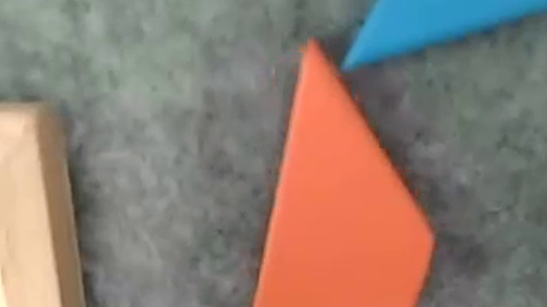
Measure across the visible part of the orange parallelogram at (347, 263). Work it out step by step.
Physical span ≈ 2.6 cm
Edges: (265, 247), (425, 279)
Span in pixels = √((425 − 265)² + (279 − 247)²) = 163 px
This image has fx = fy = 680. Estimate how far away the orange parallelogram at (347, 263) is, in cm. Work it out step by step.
Depth = focal length × physical span ÷ span in pixels = 680 × 2.6 ÷ 163 = 10.8 cm
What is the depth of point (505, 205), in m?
0.110
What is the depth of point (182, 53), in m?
0.106
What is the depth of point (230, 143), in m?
0.110
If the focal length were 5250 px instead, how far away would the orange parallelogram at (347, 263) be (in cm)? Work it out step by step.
Depth = focal length × physical span ÷ span in pixels = 5250 × 2.6 ÷ 163 = 83.7 cm
